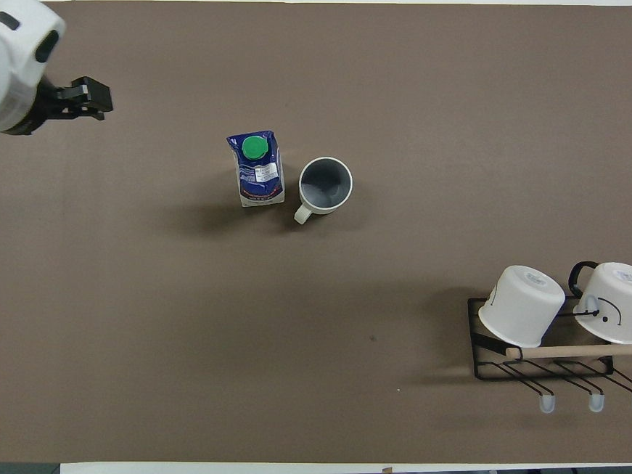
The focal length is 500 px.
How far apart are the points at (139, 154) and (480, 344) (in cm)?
66.3
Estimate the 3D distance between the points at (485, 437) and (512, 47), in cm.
67.1
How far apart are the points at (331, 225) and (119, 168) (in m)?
0.385
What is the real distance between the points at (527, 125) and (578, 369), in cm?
42.0
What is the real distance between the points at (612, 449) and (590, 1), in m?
0.777
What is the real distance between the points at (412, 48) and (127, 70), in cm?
51.0
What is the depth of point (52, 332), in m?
0.829
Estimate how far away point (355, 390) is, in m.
0.823
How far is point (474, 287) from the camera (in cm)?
84.2
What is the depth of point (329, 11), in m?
0.893
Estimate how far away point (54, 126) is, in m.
0.875
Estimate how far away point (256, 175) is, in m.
0.680
